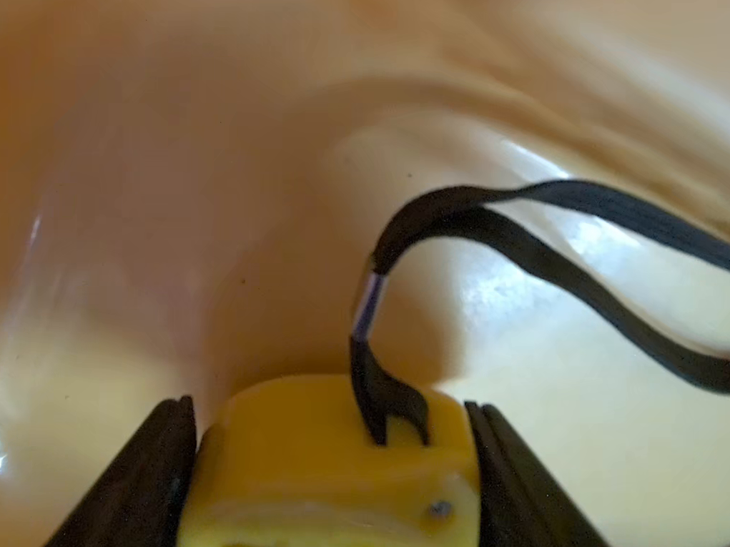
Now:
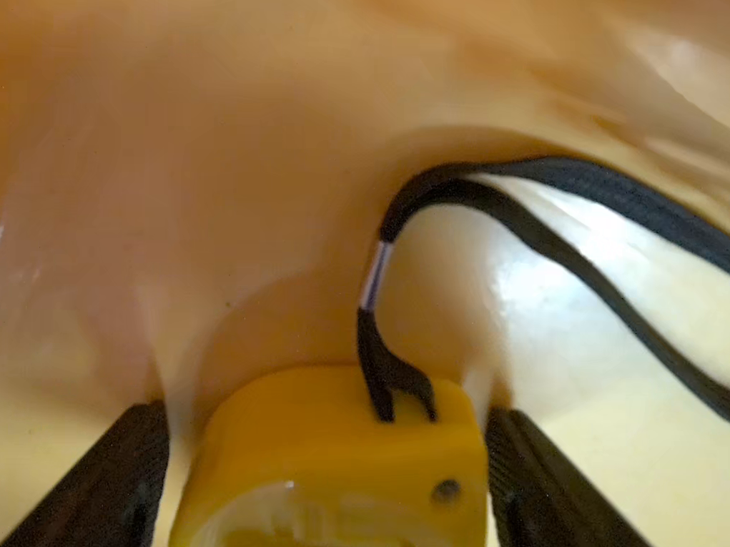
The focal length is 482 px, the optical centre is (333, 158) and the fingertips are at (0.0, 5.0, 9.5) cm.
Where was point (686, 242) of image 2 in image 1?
[673, 242]
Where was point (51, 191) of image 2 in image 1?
[82, 186]
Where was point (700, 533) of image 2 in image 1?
[674, 484]
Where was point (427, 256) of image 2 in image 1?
[410, 266]
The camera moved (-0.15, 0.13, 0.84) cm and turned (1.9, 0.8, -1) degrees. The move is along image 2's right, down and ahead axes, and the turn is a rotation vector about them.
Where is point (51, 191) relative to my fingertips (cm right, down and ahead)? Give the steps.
Same point in image 1: (82, 186)
Lens distortion: small
Without the rotation = (82, 186) rotated by (-1.9, -0.8, 1) degrees = (72, 198)
Shift in x = 72 - 51 = 21 px
Pixels from centre = 72 - 333 = -261 px
Depth = (focal length × move right - pixels from centre × move ahead) / shift = (482 × (-0.15) - (-261) × 0.84) / 21 = (-72.3 - (-219.24)) / 21 = 146.94 / 21 = 7.0 cm
Right of the camera = (x - centre x) × depth / focal length = (51 - 333) × 7.0 / 482 = -4.1 cm
Down from the camera = (y - centre y) × depth / focal length = (191 - 158) × 7.0 / 482 = 0.5 cm
From the fingertips = (right, down, depth) - fingertips = (-4.1, 0.5, 7.0) - (0.0, 5.0, 9.5) = (-4.1, -4.5, -2.5) cm
Would the fingertips close on that exact spot? no
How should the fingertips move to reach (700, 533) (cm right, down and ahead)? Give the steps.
Same point in image 1: (674, 484)
Lens distortion: small
Without the rotation = (674, 484) rotated by (-1.9, -0.8, 1) degrees = (666, 510)
Shift in x = 666 - 700 = -34 px
Pixels from centre = 666 - 333 = 333 px
Depth = (focal length × move right - pixels from centre × move ahead) / shift = (482 × (-0.15) - 333 × 0.84) / (-34) = (-72.3 - 279.72) / (-34) = -352.02 / (-34) = 10.4 cm
Right of the camera ≈ 8.0 cm
Down from the camera ≈ 7.6 cm
From the fingertips = (right, down, depth) - fingertips = (8.0, 7.6, 10.4) - (0.0, 5.0, 9.5) = (8.0, 2.6, 0.9) cm
Would the fingertips close on that exact spot? no
